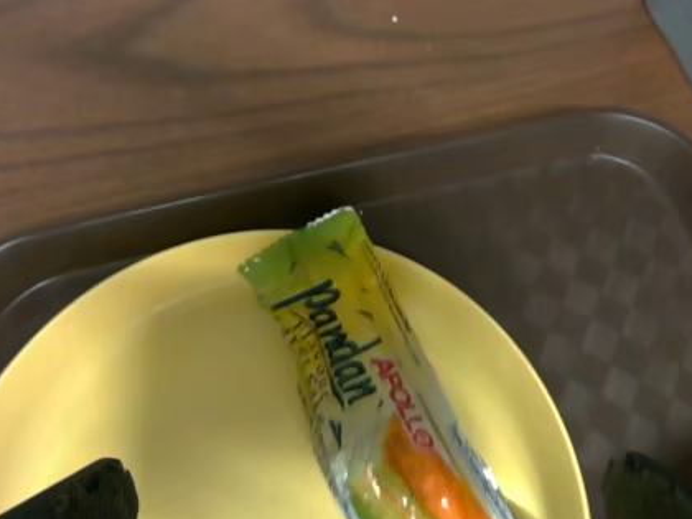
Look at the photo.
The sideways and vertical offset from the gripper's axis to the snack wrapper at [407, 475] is 0.5 in right and 1.9 in down.
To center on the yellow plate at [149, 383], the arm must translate left.
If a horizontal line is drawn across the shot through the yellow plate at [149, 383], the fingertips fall below it.
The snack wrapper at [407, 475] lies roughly 2.9 in from the fingertips.
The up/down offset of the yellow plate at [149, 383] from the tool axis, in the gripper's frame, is 1.2 in down.
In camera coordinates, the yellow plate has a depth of 6.9 in.
